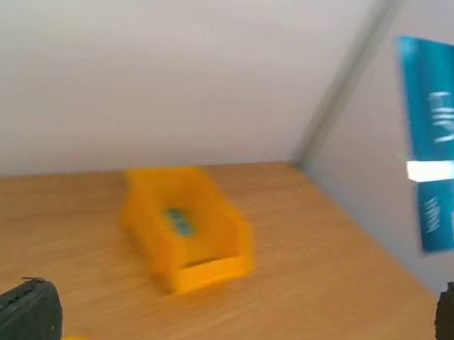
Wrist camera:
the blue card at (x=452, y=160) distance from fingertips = 114 mm
